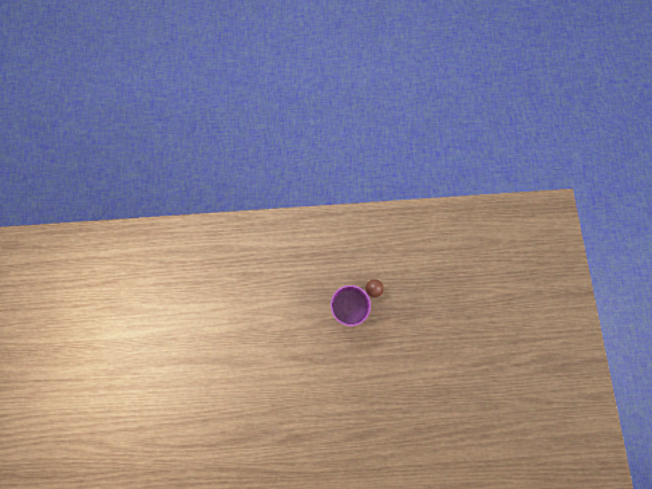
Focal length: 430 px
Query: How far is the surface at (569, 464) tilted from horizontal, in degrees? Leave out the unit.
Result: 0
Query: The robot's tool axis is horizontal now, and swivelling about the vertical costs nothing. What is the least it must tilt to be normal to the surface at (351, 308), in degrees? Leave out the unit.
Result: 90
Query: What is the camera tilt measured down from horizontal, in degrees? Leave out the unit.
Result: 79
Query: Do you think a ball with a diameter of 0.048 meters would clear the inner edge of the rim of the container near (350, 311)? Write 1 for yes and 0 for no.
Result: 1
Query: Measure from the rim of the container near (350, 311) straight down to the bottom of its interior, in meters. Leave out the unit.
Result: 0.076
